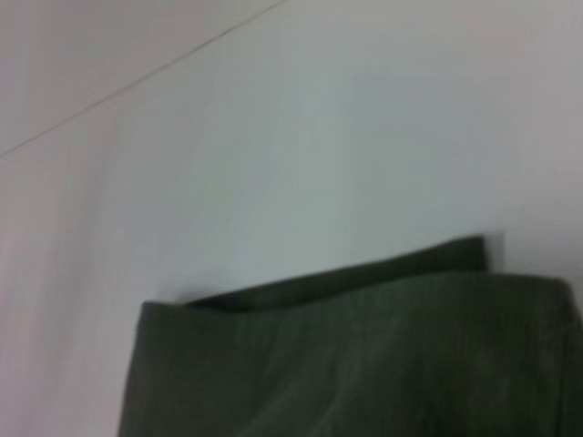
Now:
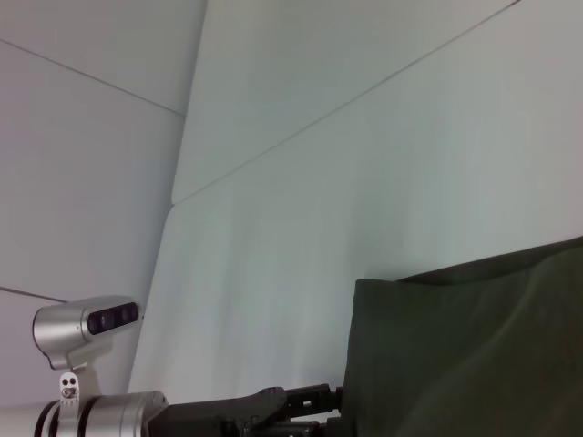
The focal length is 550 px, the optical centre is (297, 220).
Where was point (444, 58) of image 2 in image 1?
[264, 32]
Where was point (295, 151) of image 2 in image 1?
[89, 130]
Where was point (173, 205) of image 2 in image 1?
out of view
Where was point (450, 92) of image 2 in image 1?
[268, 72]
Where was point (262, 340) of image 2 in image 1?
[35, 367]
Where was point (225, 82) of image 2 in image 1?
[12, 41]
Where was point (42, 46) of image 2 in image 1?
out of view
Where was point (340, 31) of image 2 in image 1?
out of view
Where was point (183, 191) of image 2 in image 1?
out of view
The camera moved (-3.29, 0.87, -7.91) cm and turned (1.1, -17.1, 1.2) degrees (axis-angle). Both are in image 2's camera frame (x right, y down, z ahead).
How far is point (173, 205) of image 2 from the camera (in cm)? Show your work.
In image 1: out of view, so can't triangulate
Depth ≈ 98.7 cm
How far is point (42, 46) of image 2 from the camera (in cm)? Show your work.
In image 1: out of view, so can't triangulate
Depth ≈ 96.9 cm
